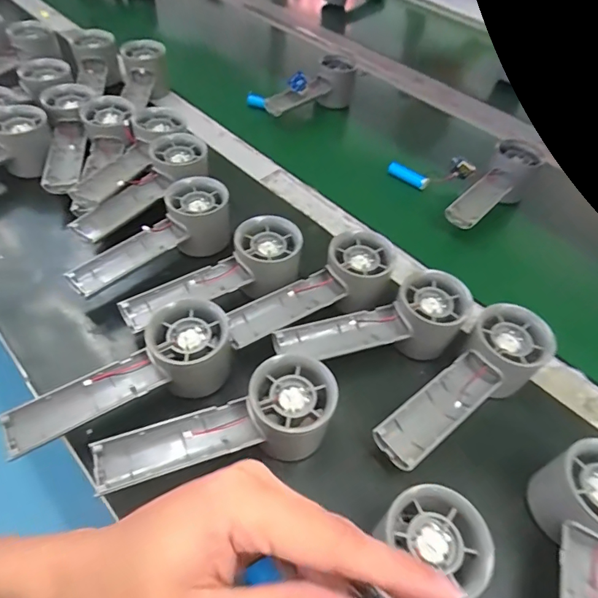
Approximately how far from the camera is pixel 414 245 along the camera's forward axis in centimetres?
56.2

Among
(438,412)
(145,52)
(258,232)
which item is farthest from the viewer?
(145,52)

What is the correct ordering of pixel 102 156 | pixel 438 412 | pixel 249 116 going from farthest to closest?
pixel 249 116 > pixel 102 156 > pixel 438 412

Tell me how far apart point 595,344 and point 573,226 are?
0.499 ft

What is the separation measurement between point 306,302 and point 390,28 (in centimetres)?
99.4

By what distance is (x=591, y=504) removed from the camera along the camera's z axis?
26.6 cm

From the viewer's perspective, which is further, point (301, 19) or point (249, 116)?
point (301, 19)

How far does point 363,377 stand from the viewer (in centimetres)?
37.6

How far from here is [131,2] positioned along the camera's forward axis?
850 mm

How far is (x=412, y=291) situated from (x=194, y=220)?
0.666 ft

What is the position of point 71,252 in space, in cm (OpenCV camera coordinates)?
(-20.9, -4.3, 40.1)

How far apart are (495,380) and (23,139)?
0.496 metres

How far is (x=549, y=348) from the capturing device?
12.88 inches

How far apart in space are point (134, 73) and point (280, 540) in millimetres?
597

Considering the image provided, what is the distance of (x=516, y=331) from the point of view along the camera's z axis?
1.130ft

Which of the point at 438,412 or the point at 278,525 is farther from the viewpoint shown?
the point at 438,412

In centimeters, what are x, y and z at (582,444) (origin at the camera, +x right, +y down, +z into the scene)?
(18.1, 9.3, 27.9)

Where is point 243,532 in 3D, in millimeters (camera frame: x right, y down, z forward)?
(-19, 80, 149)

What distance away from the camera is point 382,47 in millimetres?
1107

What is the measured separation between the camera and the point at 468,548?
0.244 meters

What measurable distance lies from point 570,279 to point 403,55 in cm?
89.2

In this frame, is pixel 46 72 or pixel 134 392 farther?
pixel 46 72

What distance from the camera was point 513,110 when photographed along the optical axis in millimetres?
781
